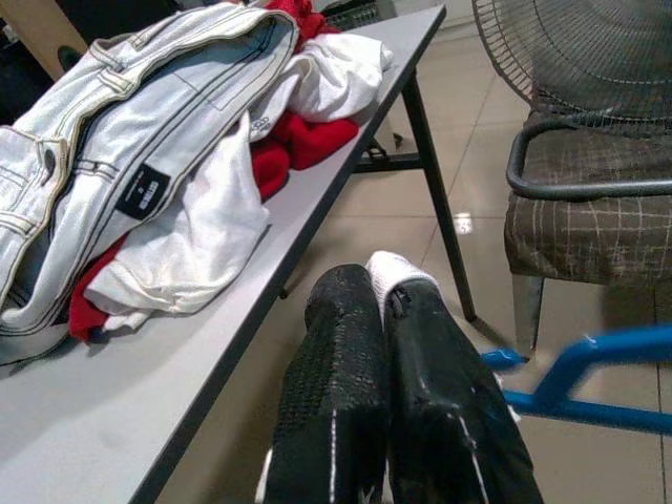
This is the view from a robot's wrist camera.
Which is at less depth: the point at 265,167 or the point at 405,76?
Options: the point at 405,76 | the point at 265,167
the point at 265,167
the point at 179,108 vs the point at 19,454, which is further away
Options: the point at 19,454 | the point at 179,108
the point at 179,108
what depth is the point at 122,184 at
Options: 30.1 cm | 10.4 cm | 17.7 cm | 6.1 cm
30.1 cm
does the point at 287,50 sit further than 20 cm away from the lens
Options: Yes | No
Yes
